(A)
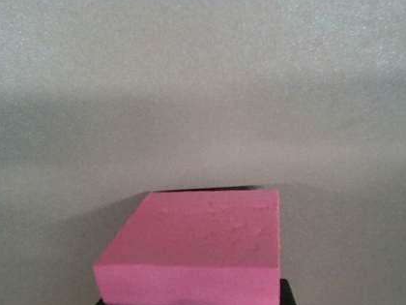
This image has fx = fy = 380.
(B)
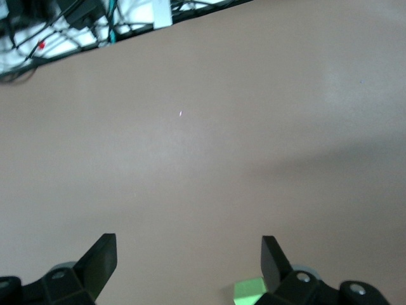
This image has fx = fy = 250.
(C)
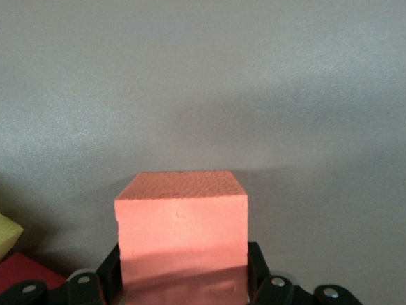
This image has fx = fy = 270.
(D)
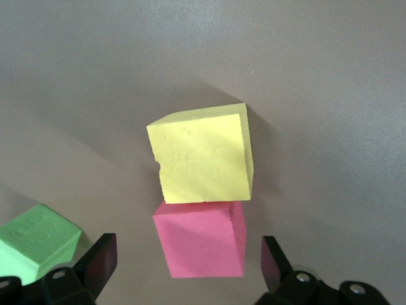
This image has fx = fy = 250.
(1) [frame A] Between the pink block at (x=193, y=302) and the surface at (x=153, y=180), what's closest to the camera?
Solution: pink block at (x=193, y=302)
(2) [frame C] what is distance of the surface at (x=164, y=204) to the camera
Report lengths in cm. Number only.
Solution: 11.6
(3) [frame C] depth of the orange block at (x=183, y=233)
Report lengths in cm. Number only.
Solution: 11.8
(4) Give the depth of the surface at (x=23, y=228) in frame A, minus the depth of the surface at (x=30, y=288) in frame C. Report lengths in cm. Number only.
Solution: 8.0
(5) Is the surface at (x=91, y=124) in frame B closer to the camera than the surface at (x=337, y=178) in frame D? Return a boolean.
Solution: false
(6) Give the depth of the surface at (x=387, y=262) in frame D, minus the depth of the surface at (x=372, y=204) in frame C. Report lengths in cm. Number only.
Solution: 3.4
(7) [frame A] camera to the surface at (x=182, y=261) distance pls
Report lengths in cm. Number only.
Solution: 11.4
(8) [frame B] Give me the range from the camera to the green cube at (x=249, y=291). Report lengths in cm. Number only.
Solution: 48.7
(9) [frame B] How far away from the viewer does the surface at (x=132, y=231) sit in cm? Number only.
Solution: 55.9
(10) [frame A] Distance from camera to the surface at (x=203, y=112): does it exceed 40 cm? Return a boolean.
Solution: false
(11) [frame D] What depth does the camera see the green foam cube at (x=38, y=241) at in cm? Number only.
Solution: 25.2
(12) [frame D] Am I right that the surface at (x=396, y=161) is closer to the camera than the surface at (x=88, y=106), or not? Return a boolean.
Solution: true
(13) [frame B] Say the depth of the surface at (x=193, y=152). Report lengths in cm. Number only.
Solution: 52.5
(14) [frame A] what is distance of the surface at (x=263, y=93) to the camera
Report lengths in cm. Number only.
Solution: 16.7
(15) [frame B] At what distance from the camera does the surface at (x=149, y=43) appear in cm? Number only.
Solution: 51.9
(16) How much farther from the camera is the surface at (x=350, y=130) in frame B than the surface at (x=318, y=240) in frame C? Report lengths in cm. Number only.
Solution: 29.2
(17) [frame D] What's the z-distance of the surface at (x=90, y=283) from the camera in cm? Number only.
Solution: 11.7
